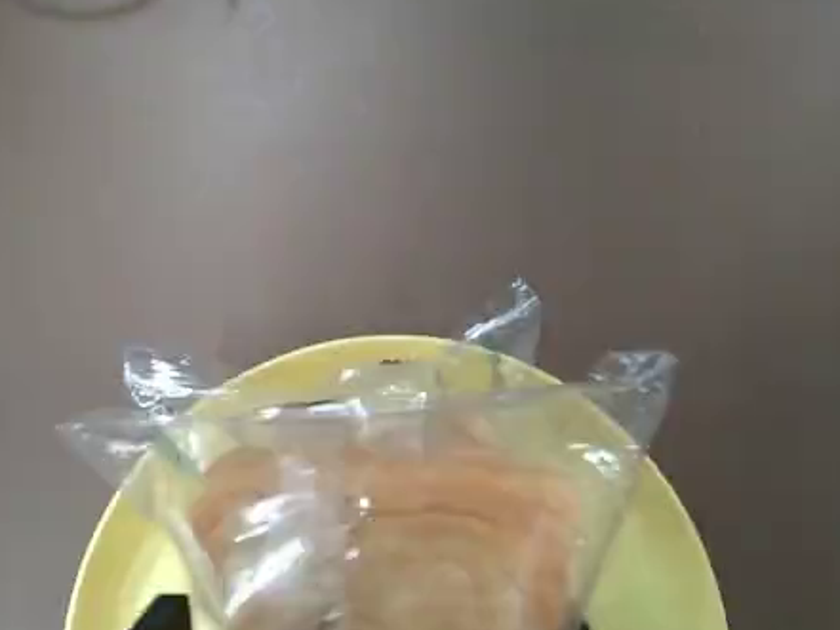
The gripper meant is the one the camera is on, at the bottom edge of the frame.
### Is the yellow plate at (663, 560) less than 20 cm away from the gripper tips or not? Return JSON.
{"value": true}

